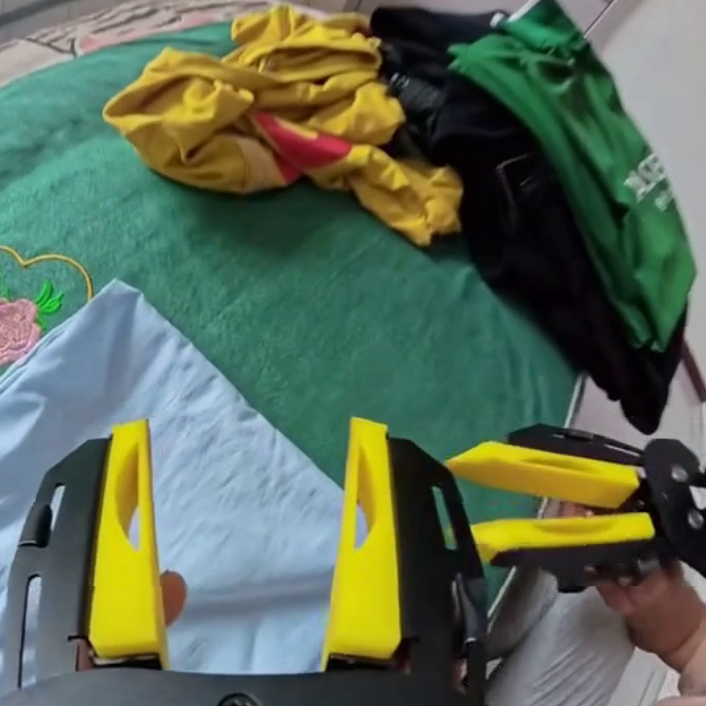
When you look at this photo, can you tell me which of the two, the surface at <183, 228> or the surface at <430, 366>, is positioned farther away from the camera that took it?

surface at <430, 366>

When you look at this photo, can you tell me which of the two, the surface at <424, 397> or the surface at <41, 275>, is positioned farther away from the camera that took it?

surface at <424, 397>

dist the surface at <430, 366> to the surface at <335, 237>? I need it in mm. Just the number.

175

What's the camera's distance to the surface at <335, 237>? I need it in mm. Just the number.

422

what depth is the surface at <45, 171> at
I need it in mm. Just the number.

302

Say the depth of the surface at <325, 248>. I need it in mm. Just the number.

408

